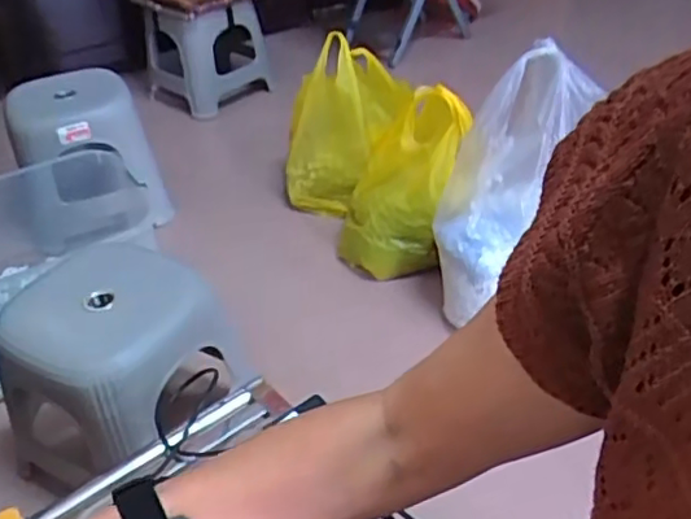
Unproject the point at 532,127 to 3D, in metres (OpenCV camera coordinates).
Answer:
(0.320, -0.226, 1.245)

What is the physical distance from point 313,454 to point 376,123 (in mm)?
1256

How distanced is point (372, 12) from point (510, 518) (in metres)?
2.35

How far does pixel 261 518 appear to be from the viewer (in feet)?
1.26

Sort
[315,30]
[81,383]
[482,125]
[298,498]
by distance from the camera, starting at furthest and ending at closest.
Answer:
[315,30] → [482,125] → [81,383] → [298,498]

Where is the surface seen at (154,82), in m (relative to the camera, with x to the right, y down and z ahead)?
(-0.586, -0.544, 2.231)

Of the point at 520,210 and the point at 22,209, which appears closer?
the point at 520,210

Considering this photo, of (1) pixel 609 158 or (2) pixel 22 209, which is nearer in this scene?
(1) pixel 609 158

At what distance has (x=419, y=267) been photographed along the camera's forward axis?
1.48m

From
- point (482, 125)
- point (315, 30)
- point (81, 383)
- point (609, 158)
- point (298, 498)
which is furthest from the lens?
point (315, 30)

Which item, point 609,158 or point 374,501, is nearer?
point 609,158

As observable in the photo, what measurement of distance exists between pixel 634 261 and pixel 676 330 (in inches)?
1.08

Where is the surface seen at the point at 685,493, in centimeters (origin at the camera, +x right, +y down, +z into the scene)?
(10.8, 7.5, 23.2)

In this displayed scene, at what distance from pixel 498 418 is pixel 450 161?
108.4cm

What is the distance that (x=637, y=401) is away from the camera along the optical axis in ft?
0.80

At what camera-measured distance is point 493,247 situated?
1.29m

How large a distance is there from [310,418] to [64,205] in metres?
1.37

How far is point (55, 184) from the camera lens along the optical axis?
1549mm

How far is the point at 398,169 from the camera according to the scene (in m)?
1.44

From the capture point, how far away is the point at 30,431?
113.2 cm

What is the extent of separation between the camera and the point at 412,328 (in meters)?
1.71

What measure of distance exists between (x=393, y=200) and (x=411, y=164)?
82mm

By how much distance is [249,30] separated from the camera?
88.44 inches
